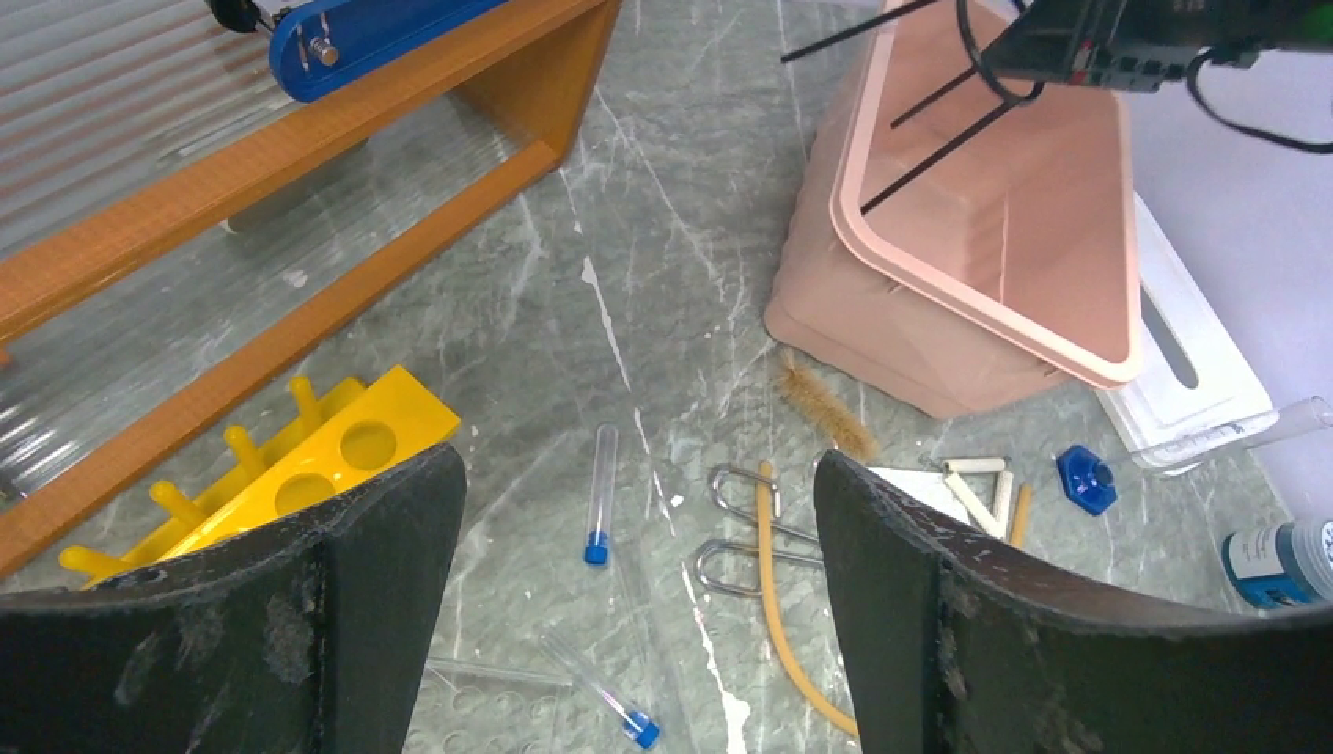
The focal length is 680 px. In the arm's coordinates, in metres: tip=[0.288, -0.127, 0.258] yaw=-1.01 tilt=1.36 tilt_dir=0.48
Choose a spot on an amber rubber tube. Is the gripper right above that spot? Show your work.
Amber rubber tube: pixel (797, 676)
Going straight down, the gripper lands at: (491, 610)
Offset right in the picture: about 0.177 m
Offset up in the picture: about -0.028 m
Picture right, in the arm's axes = (cos(yaw), sin(yaw)) = (cos(-1.01), sin(-1.01)) = (0.532, -0.847)
Picture up, in the arm's axes = (-sin(yaw), cos(yaw)) = (0.847, 0.532)
Move = offset right * picture right + offset up * picture up = 0.177 * (0.532, -0.847) + (-0.028) * (0.847, 0.532) = (0.070, -0.165) m
Goal = tip + move = (0.288, -0.127) + (0.070, -0.165) = (0.358, -0.292) m
Distance to move = sqrt(0.070^2 + (-0.165)^2) = 0.179 m
Lined up (within 0.02 m)? 0.179 >= 0.02, so no
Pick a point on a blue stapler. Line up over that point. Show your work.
Blue stapler: pixel (335, 38)
Going straight down, the gripper lands at: (491, 610)
Offset right in the picture: about -0.104 m
Offset up in the picture: about 0.182 m
Picture right, in the arm's axes = (cos(yaw), sin(yaw)) = (cos(-1.01), sin(-1.01)) = (0.532, -0.847)
Picture up, in the arm's axes = (-sin(yaw), cos(yaw)) = (0.847, 0.532)
Move = offset right * picture right + offset up * picture up = -0.104 * (0.532, -0.847) + 0.182 * (0.847, 0.532) = (0.099, 0.185) m
Goal = tip + move = (0.288, -0.127) + (0.099, 0.185) = (0.387, 0.058) m
Distance to move = sqrt(0.099^2 + 0.185^2) = 0.210 m
Lined up before moving (within 0.02 m)? 0.210 >= 0.02, so no
